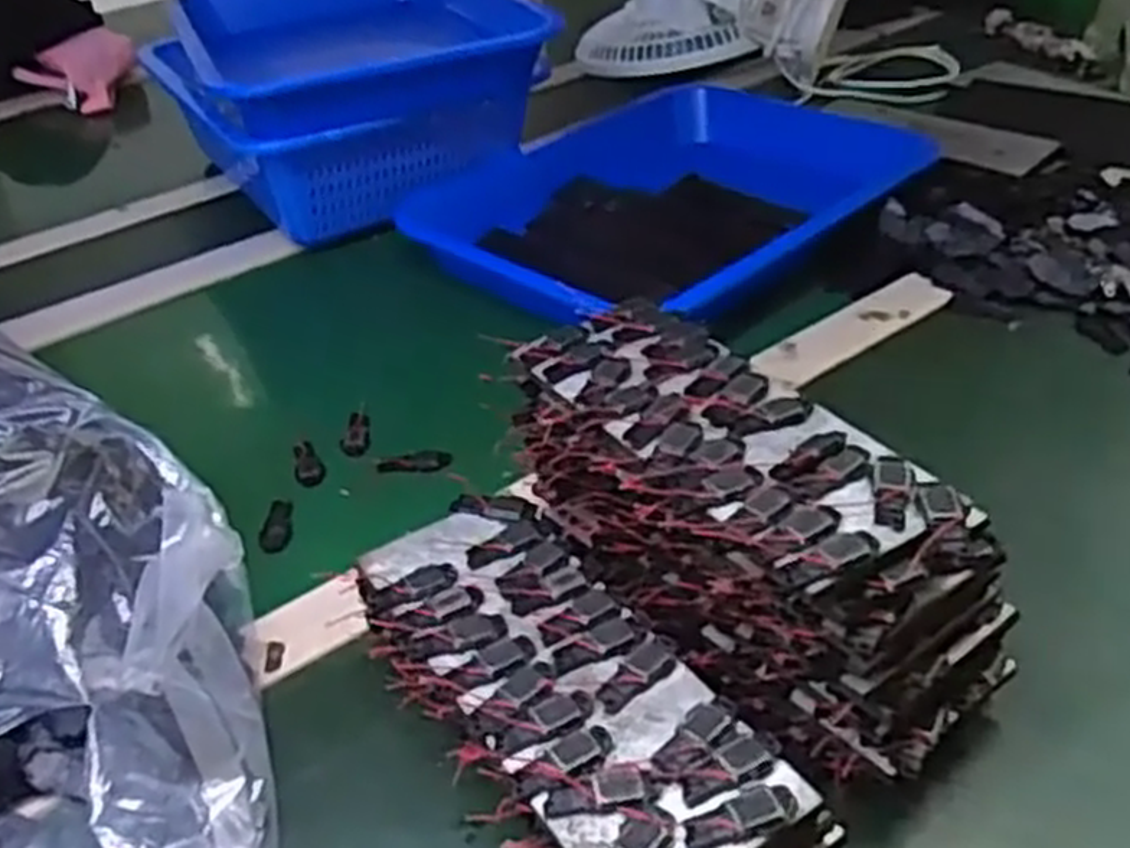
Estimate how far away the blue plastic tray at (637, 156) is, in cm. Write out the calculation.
Edge pixels: (395, 221), (938, 149)
Physical size ~ 42.1 cm
Size in pixels = sqrt((938 - 395)**2 + (221 - 149)**2) = 548 px
Focal length ~ 1110 px
Depth = focal length * physical size / size in pixels = 1110 * 42.1 / 548 = 85.3 cm
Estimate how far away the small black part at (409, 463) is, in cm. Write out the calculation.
Edge pixels: (377, 461), (452, 461)
Physical size ~ 4.1 cm
Size in pixels = 452 - 377 = 75 px
Depth = focal length * physical size / size in pixels = 1110 * 4.1 / 75 = 60.7 cm
